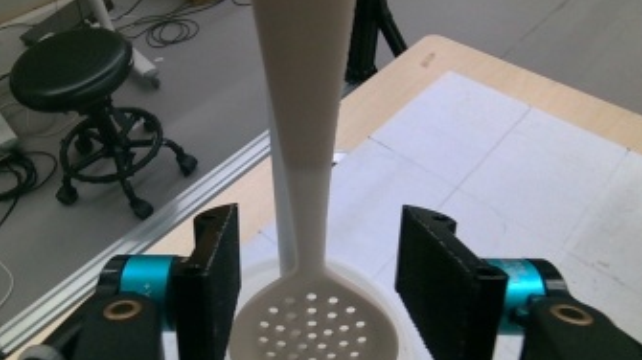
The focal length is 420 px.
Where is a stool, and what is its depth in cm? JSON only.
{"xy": [69, 71], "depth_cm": 102.9}
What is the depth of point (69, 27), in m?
2.010
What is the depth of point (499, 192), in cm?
48.7
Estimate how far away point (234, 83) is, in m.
1.685
